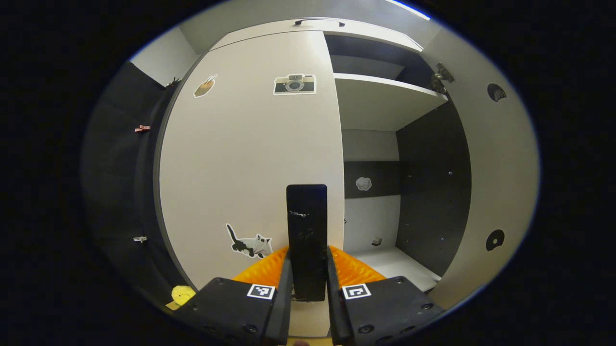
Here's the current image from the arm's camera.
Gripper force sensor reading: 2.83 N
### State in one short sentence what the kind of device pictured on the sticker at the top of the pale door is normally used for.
A camera is normally used for taking photos.

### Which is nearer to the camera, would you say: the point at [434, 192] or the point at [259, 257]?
point at [259, 257]

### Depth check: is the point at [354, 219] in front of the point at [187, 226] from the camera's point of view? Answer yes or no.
No.

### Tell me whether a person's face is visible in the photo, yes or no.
No, no face is visible.

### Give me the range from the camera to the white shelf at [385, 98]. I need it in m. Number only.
0.242

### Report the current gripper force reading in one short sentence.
The gripper force sensor reads 2.83 N.

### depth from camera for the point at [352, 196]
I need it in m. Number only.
0.436

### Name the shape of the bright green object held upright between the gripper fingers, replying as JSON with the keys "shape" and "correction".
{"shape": "rectangular", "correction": "The upright object is black, not bright green."}

